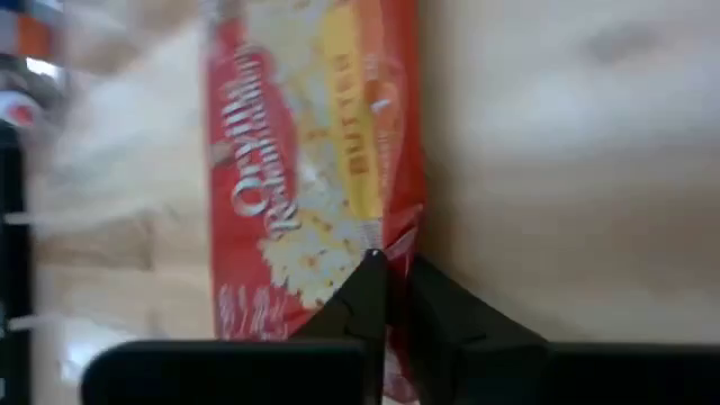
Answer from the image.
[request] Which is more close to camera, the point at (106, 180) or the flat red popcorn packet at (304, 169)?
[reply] The flat red popcorn packet at (304, 169) is nearer the lens.
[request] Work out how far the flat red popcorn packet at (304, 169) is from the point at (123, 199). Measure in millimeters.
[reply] About 180 millimeters, straight-line.
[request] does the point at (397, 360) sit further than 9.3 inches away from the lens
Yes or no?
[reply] no
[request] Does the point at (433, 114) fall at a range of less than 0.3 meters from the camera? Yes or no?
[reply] yes
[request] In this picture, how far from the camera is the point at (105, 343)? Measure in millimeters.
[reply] The camera is 270 millimeters from the point at (105, 343).
